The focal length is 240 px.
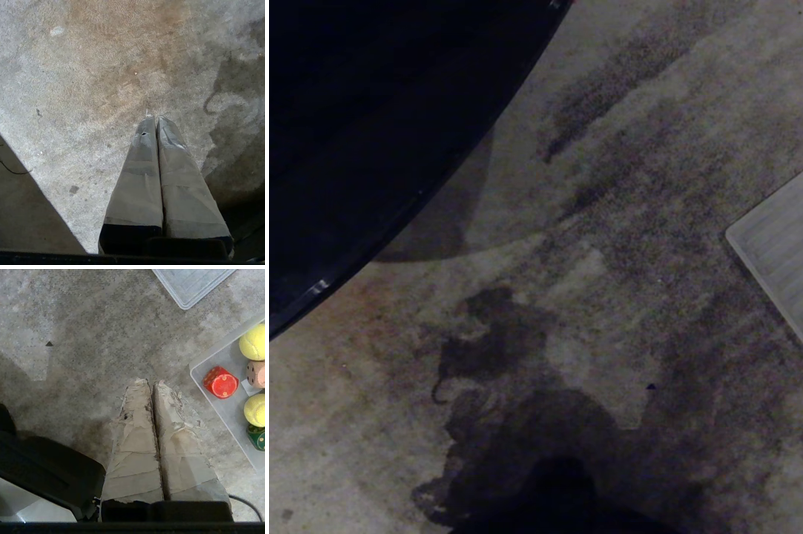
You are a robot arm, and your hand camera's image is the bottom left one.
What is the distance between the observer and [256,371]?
431mm

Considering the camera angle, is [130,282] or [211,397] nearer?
[130,282]

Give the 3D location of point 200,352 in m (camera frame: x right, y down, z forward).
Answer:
(0.133, -0.097, 0.470)

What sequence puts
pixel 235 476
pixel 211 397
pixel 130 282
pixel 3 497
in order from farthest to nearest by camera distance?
1. pixel 235 476
2. pixel 211 397
3. pixel 130 282
4. pixel 3 497

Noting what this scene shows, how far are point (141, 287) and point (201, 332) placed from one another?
141 millimetres

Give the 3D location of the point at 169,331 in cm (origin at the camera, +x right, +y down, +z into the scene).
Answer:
(7.1, -13.3, 45.8)

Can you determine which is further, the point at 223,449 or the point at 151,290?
the point at 223,449

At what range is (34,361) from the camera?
1.599 ft

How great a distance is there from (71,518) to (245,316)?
0.452m

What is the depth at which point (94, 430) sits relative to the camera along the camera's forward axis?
1.762 feet

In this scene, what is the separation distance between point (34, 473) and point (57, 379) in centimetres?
22.3

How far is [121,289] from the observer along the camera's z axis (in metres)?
0.436

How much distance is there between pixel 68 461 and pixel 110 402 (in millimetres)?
152

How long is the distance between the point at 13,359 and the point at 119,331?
0.225m

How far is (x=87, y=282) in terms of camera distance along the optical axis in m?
0.434

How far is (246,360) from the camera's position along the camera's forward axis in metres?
0.469

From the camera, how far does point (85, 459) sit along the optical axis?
520mm

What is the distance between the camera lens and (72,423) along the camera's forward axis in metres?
0.533

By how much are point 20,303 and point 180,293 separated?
0.300 meters

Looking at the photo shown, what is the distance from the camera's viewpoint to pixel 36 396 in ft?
1.684

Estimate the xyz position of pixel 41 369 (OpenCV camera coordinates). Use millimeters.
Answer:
(-189, -67, 492)

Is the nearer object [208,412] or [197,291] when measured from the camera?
[197,291]

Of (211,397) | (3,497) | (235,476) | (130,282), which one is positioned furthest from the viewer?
(235,476)
